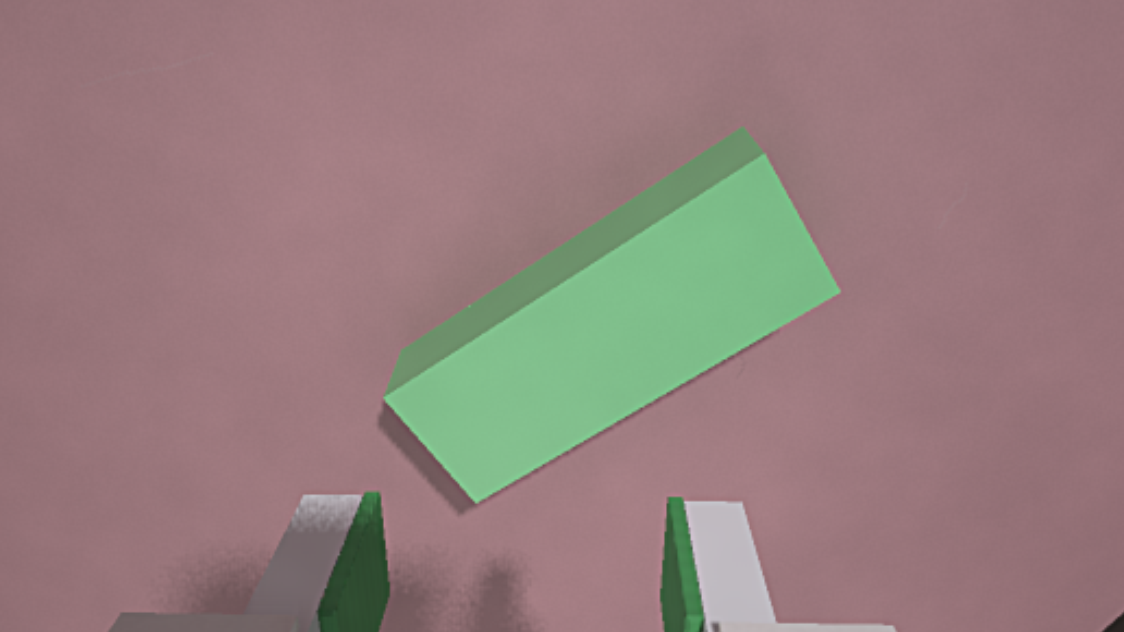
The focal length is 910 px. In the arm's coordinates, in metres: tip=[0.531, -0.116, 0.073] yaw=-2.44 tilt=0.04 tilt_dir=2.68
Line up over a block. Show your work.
Block: pixel (611, 319)
Spot straight below the gripper: (545, 249)
Error right in the picture ≈ 0.015 m
Error up in the picture ≈ -0.006 m
Picture right, in the arm's axes = (cos(yaw), sin(yaw)) = (cos(-2.44), sin(-2.44)) = (-0.764, -0.645)
Picture up, in the arm's axes = (-sin(yaw), cos(yaw)) = (0.645, -0.764)
Move = error right × picture right + error up × picture up = 0.015 × (-0.764, -0.645) + (-0.006) × (0.645, -0.764) = (-0.015, -0.005) m
Goal = tip + move = (0.531, -0.116) + (-0.015, -0.005) = (0.516, -0.121) m
Length of the move = √((-0.015)² + (-0.005)²) = 0.016 m
Lined up before the move (within 0.02 m)? 0.016 < 0.02, so yes
